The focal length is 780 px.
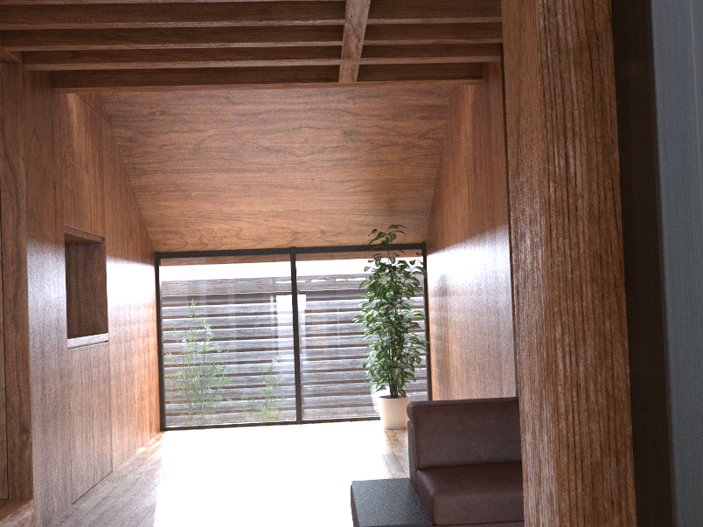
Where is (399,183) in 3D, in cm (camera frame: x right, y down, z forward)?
(38, -64, 621)

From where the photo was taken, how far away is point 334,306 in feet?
22.6

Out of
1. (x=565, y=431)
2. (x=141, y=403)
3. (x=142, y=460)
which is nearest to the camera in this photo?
(x=565, y=431)

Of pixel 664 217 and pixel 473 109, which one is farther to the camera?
pixel 473 109

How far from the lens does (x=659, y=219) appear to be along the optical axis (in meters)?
0.49

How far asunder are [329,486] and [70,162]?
7.88ft

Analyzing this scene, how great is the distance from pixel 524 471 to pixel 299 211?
5871 millimetres

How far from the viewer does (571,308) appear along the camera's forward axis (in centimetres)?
55

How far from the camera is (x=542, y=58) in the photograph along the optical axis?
21.8 inches

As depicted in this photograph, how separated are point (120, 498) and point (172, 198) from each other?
260 cm

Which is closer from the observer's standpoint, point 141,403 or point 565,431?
point 565,431

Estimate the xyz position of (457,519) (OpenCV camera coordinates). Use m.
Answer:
(0.41, 1.00, 3.00)

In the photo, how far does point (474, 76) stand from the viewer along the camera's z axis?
441cm

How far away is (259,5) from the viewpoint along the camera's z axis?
11.1 feet

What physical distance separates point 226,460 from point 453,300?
1.96 m

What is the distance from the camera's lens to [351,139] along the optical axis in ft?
18.9

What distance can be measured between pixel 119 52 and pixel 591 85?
372cm

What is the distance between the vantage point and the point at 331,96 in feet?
17.7

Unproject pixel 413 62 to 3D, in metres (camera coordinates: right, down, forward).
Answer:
(0.32, -1.05, 4.05)

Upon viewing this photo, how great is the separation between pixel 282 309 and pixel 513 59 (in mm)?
6309

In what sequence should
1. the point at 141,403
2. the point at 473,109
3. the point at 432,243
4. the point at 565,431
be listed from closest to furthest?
the point at 565,431 → the point at 473,109 → the point at 141,403 → the point at 432,243

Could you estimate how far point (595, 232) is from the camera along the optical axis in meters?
0.55

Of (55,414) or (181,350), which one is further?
(181,350)
